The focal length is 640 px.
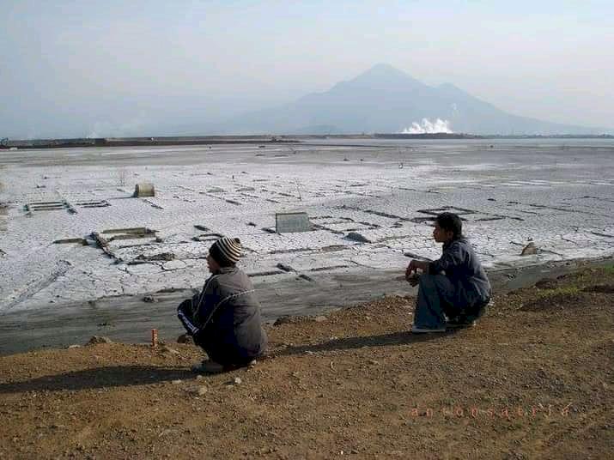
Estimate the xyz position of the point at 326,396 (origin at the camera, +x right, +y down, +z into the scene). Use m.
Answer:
(0.14, 1.16, 4.50)

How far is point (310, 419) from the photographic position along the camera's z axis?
4121mm

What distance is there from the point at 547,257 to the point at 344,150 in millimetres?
47205

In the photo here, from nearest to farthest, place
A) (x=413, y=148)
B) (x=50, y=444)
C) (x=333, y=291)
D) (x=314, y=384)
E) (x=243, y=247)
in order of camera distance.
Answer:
1. (x=50, y=444)
2. (x=314, y=384)
3. (x=333, y=291)
4. (x=243, y=247)
5. (x=413, y=148)

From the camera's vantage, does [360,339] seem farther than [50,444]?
Yes

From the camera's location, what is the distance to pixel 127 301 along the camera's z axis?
29.0 feet

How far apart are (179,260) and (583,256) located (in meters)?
7.12

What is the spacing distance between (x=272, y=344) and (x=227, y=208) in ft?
37.3

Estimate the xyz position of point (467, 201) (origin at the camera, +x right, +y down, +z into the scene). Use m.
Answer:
(4.72, -0.85, 18.92)

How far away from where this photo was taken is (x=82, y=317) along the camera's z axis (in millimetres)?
8211

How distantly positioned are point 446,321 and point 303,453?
2.78m

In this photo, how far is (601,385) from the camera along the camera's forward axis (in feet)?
15.1

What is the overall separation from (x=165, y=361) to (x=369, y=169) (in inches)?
1078

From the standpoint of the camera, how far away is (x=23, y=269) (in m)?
10.5

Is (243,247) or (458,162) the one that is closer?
(243,247)

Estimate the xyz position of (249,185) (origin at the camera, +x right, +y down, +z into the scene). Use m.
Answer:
(-2.11, -1.62, 23.58)

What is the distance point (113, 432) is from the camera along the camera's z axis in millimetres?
3982

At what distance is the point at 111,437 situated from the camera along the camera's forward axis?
3.93 m

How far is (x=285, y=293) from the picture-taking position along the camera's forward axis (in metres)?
9.23

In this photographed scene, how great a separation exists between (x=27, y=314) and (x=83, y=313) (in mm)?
721

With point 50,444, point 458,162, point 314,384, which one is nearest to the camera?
point 50,444

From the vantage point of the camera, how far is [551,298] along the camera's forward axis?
285 inches

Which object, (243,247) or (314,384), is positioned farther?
(243,247)
